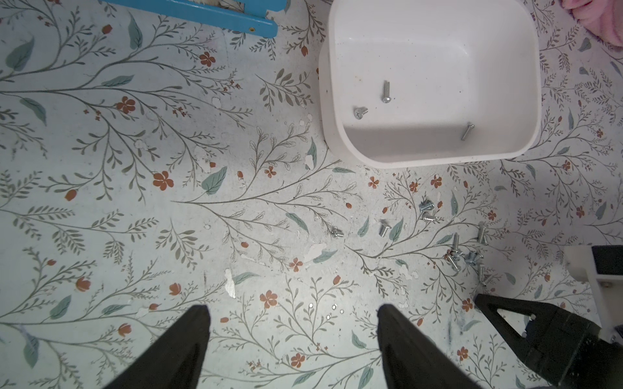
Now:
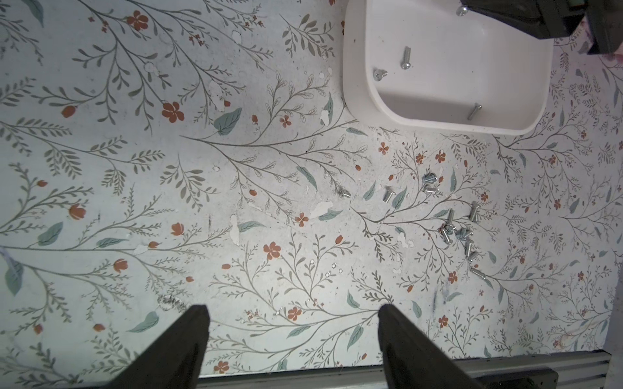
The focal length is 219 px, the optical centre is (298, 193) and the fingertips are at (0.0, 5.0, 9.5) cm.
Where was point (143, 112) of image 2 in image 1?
[136, 185]
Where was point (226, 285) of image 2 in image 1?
[226, 338]
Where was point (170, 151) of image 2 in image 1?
[162, 217]
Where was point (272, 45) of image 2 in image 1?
[250, 103]
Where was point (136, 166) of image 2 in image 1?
[133, 235]
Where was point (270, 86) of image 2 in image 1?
[252, 141]
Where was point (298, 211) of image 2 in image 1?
[291, 257]
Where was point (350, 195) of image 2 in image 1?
[343, 234]
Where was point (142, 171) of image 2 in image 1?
[139, 239]
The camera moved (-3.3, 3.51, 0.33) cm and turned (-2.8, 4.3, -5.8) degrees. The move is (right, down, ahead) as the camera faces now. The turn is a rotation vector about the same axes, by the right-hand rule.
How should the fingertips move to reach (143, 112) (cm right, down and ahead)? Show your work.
Same point in image 1: (136, 185)
Lens distortion: small, but non-square pixels can throw off triangulation
Depth by eye ≈ 20.1 cm
Right of the camera ≈ -14.2 cm
Down from the camera ≈ -6.9 cm
From the fingertips = (right, down, depth) - fingertips = (-14.2, -6.9, 20.1) - (0.0, 5.0, 9.5) = (-14.2, -11.9, 10.6) cm
Between the fingers? no
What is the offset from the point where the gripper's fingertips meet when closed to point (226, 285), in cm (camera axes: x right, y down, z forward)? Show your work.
Same point in image 1: (226, 338)
Lens distortion: small, but non-square pixels can throw off triangulation
Depth by eye ≈ 23.4 cm
Right of the camera ≈ -7.6 cm
Down from the camera ≈ 9.3 cm
From the fingertips = (right, down, depth) - fingertips = (-7.6, 9.3, 23.4) - (0.0, 5.0, 9.5) = (-7.6, 4.3, 13.9) cm
Between the fingers? no
